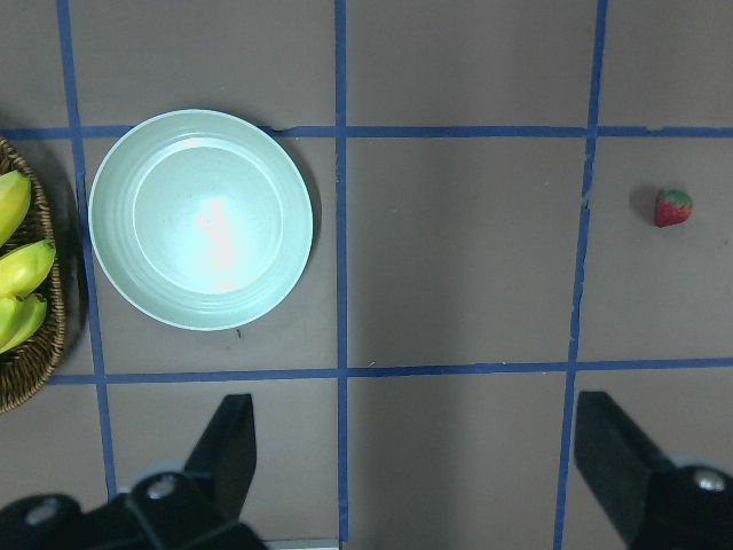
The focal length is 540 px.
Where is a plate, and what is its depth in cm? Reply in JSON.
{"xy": [202, 214], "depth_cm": 49.3}
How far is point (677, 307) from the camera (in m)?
0.551
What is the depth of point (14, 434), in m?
0.532
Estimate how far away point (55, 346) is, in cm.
47.9
